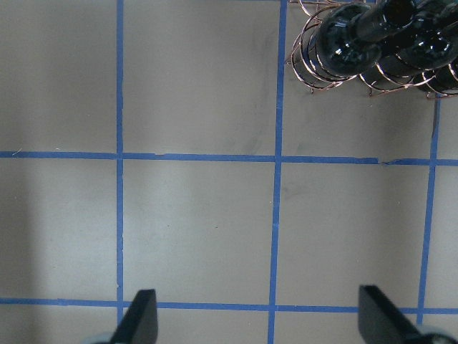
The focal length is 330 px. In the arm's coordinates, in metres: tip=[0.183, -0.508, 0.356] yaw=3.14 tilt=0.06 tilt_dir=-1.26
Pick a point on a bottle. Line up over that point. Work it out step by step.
Bottle: pixel (426, 46)
Spot straight below the gripper: (243, 201)
Gap right in the image ≈ 0.185 m
Gap up in the image ≈ 0.175 m
Image right, in the arm's axes = (cos(yaw), sin(yaw)) = (cos(3.14), sin(3.14)) = (-1.000, 0.002)
Image up, in the arm's axes = (-sin(yaw), cos(yaw)) = (-0.002, -1.000)
Move = gap right × image right + gap up × image up = 0.185 × (-1.000, 0.002) + 0.175 × (-0.002, -1.000) = (-0.185, -0.175) m
Target = tip + move = (0.183, -0.508) + (-0.185, -0.175) = (-0.002, -0.683) m
Distance to move = √((-0.185)² + (-0.175)²) = 0.255 m
Lined up before the move (within 0.02 m)? 0.255 ≥ 0.02, so no
